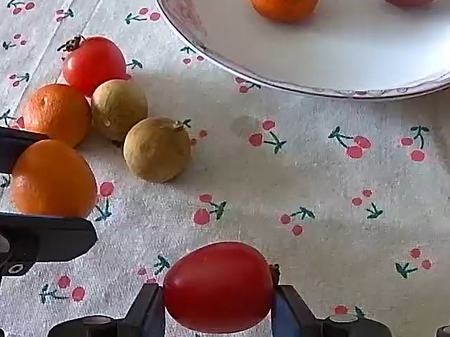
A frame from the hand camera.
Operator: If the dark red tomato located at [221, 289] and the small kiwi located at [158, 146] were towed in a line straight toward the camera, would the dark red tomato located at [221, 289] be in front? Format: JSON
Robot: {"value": "yes"}
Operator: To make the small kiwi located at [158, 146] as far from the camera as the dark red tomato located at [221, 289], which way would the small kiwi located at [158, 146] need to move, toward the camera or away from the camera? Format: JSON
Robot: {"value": "toward the camera"}
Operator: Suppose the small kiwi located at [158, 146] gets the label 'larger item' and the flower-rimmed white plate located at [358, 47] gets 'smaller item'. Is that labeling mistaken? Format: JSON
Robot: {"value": "yes"}
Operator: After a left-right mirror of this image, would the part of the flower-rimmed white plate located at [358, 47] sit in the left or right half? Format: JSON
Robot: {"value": "left"}
